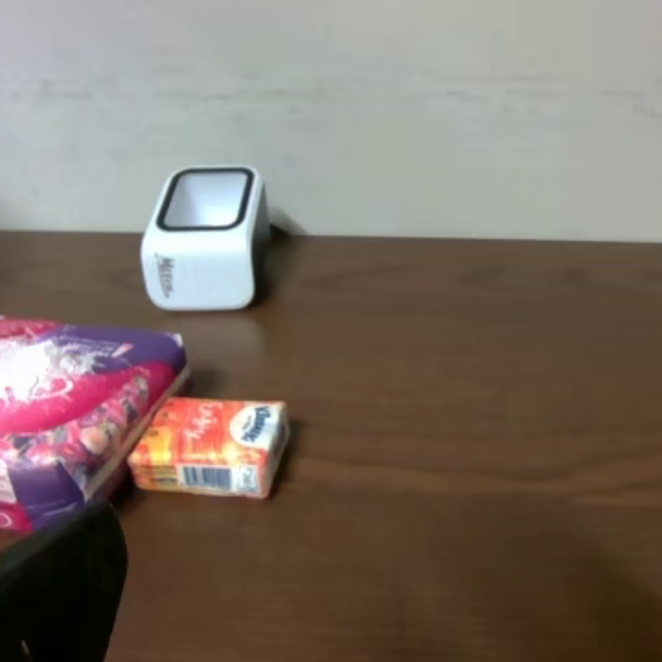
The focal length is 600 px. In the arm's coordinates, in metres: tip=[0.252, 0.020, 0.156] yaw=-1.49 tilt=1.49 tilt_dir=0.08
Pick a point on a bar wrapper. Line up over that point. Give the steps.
Bar wrapper: pixel (210, 444)
Going straight down, the gripper lands: below the image
Error right in the image ~ -0.106 m
Error up in the image ~ 0.170 m
Image right, in the arm's axes = (cos(yaw), sin(yaw)) = (cos(-1.49), sin(-1.49)) = (0.081, -0.997)
Image up, in the arm's axes = (-sin(yaw), cos(yaw)) = (0.997, 0.081)
Move = error right * image right + error up * image up = -0.106 * (0.081, -0.997) + 0.170 * (0.997, 0.081) = (0.161, 0.119) m
Goal = tip + move = (0.252, 0.020) + (0.161, 0.119) = (0.413, 0.139) m
Length of the move = sqrt(0.161**2 + 0.119**2) = 0.200 m
Lined up before the move (within 0.02 m)? 0.200 >= 0.02, so no
